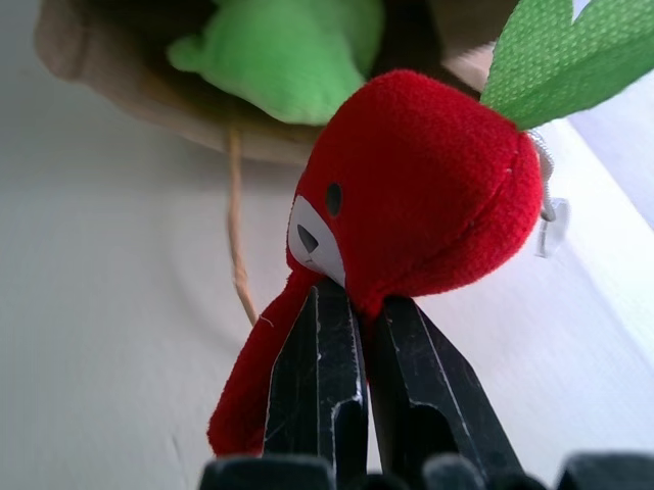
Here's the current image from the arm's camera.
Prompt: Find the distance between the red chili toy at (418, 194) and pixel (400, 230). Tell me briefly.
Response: Estimated: 0.7 cm.

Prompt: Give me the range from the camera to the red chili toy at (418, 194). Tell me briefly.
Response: Roughly 6.7 cm.

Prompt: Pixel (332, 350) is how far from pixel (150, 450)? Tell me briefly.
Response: Straight line: 11.4 cm.

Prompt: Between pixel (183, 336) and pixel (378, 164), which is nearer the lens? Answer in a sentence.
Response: Pixel (378, 164) is nearer.

